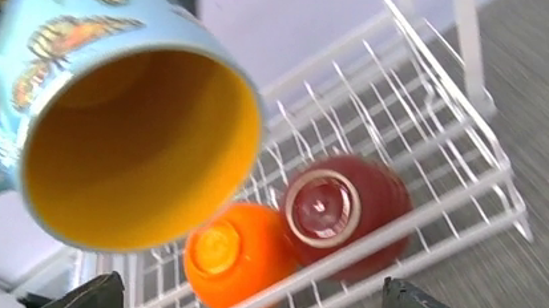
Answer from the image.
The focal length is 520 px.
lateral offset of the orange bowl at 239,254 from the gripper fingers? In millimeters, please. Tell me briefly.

From here, 15 millimetres to the left.

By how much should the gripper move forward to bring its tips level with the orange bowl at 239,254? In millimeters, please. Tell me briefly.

193 millimetres.

